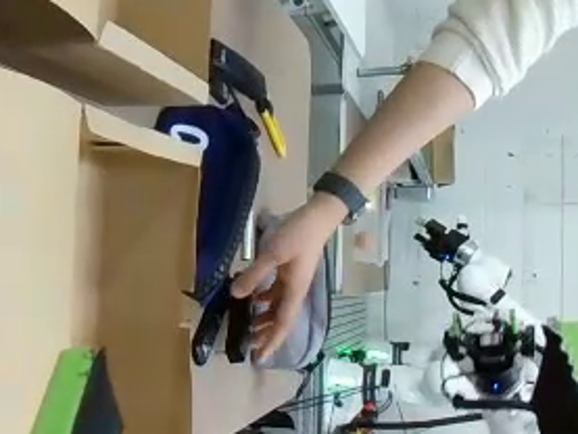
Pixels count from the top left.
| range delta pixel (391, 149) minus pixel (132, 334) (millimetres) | 283 |
